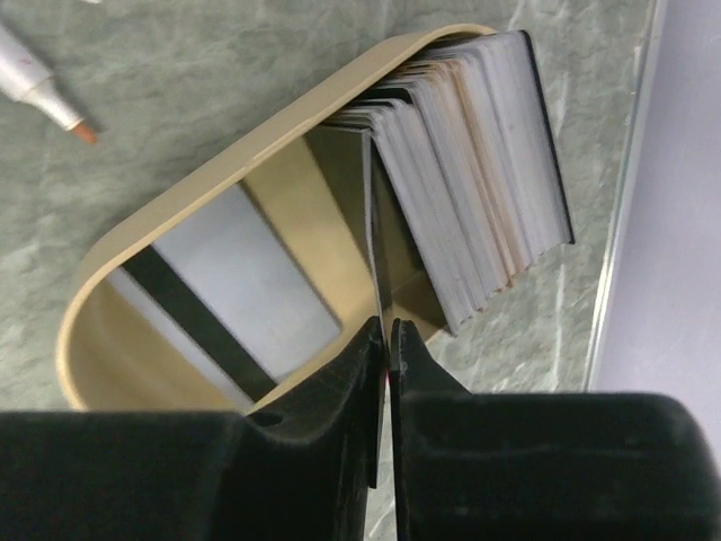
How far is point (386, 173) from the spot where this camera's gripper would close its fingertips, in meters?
0.05

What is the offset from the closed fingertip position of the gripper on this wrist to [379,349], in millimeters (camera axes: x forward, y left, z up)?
(-32, 5, -1)

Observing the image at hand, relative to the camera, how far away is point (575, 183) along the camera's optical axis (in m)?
0.27

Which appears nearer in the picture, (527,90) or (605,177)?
(527,90)

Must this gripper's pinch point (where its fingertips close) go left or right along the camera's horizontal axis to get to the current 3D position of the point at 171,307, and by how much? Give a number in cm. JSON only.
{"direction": "left", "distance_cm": 7.7}

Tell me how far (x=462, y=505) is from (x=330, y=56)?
188mm

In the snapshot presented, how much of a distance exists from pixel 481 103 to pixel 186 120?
10.1cm

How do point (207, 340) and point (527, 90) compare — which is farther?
point (207, 340)

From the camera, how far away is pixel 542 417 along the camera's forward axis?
0.03 m

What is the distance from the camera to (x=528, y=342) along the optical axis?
297mm

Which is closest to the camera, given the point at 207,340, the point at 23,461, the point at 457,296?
the point at 23,461

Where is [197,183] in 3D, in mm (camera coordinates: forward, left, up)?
(160, 51, 28)

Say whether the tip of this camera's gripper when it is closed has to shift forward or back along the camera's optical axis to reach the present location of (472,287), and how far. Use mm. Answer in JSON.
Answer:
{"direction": "forward", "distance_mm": 30}

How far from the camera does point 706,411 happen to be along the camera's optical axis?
1.035 feet

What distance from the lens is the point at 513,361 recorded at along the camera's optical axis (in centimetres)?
29.6

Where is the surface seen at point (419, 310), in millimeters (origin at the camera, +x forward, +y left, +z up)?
(186, -23, -15)

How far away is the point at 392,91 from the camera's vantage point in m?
0.15

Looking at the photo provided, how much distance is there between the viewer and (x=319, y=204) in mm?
203

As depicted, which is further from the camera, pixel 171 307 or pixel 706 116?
pixel 706 116

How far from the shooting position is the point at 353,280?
0.728 ft

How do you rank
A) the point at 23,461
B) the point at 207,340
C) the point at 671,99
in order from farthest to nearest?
the point at 671,99
the point at 207,340
the point at 23,461

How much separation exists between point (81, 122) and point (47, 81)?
13 millimetres

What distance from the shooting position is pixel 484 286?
0.596 ft

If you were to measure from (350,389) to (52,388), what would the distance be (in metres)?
0.15

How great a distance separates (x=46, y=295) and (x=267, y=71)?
10.8 cm

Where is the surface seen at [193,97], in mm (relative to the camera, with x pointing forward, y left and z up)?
(174, 57, 60)

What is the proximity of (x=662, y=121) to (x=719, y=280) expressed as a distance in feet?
0.36
